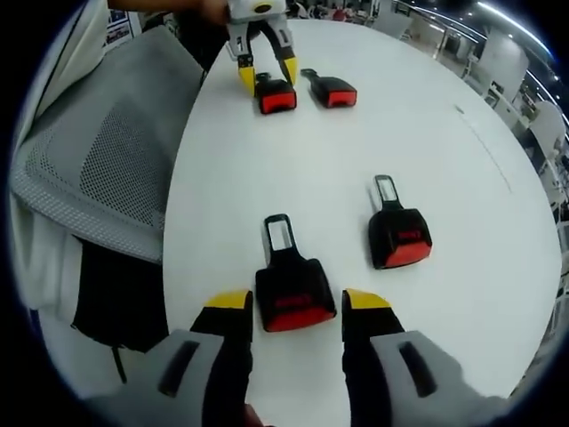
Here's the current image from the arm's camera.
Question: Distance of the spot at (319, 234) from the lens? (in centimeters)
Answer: 16.0 centimeters

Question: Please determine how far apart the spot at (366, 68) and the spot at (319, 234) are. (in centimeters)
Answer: 45.9 centimeters

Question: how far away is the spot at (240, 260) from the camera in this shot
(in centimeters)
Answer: 14.8 centimeters

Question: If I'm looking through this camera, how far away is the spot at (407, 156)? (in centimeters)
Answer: 21.1 centimeters

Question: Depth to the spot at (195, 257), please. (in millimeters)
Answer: 148 millimeters

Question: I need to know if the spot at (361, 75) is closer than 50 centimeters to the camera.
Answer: yes

